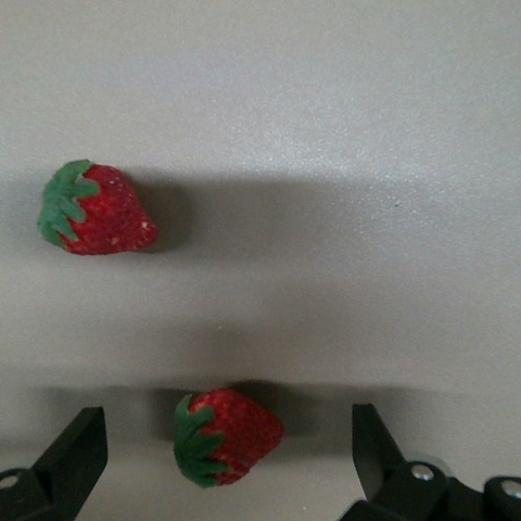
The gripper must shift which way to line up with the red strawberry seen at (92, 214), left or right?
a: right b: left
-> b: left
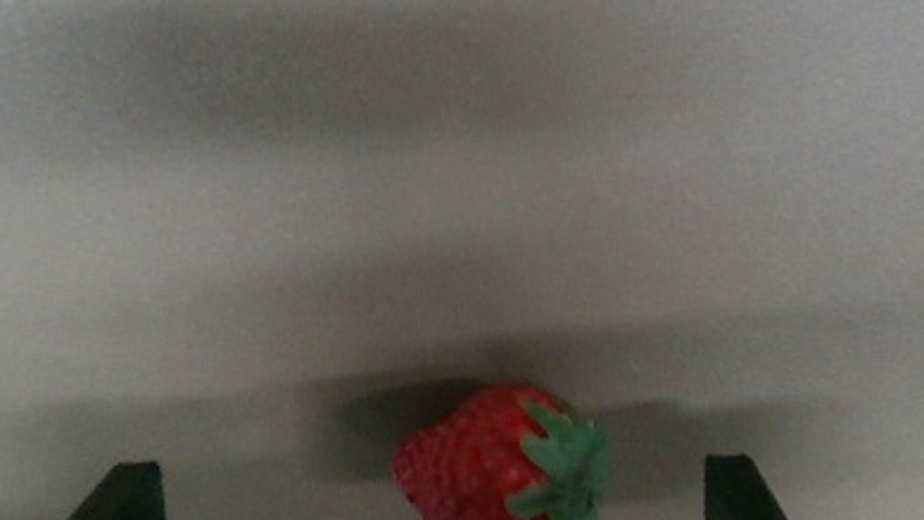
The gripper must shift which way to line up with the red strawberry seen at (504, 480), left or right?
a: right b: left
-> a: right
